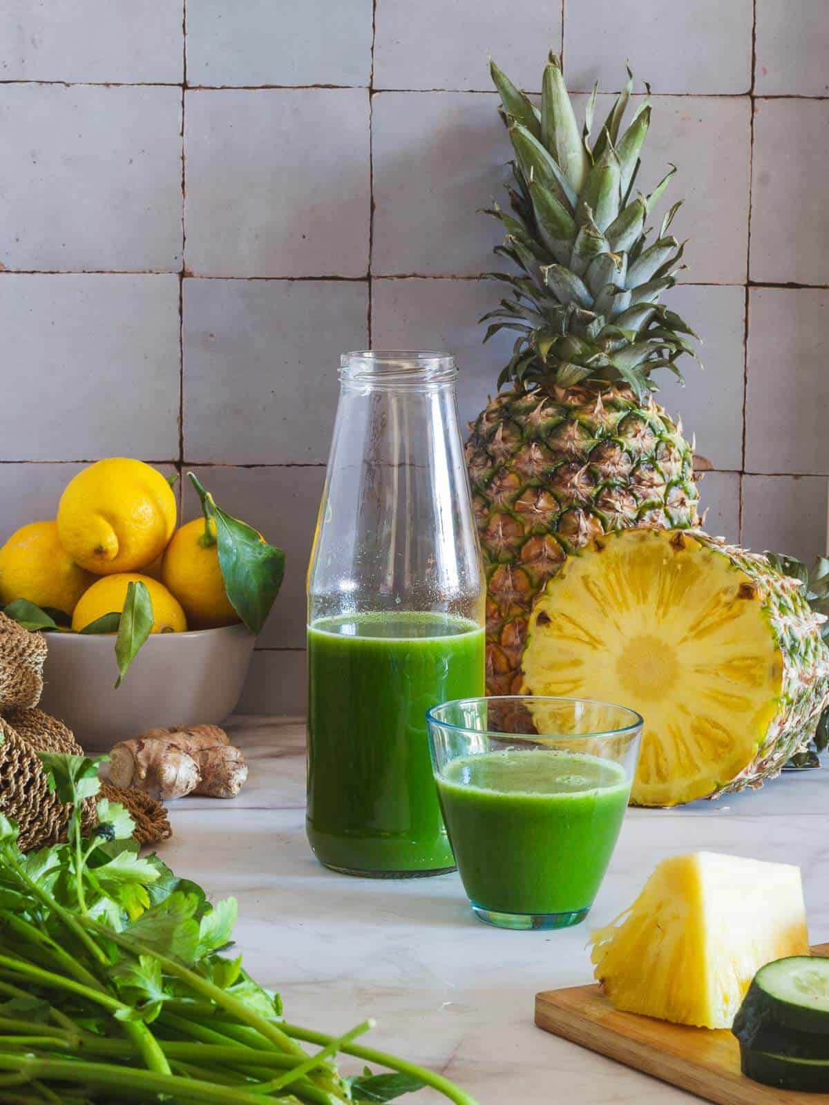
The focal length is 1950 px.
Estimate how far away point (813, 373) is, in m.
1.209
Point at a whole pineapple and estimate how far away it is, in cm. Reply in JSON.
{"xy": [573, 360], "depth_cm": 110.3}
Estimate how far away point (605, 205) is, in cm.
109.9
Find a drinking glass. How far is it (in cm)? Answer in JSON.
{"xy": [533, 801], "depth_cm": 81.1}
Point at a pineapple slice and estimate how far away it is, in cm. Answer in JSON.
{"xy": [701, 936], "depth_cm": 73.0}
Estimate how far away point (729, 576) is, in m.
0.998
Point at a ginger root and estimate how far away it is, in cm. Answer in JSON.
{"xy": [179, 762], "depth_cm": 99.6}
